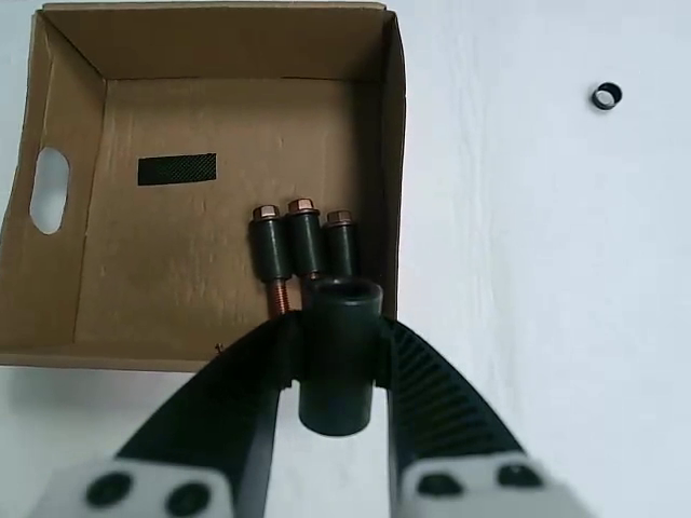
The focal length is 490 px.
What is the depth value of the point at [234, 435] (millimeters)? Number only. 88
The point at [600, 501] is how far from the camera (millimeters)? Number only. 256
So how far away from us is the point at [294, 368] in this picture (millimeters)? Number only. 130
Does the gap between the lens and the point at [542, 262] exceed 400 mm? no
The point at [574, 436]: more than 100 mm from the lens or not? yes
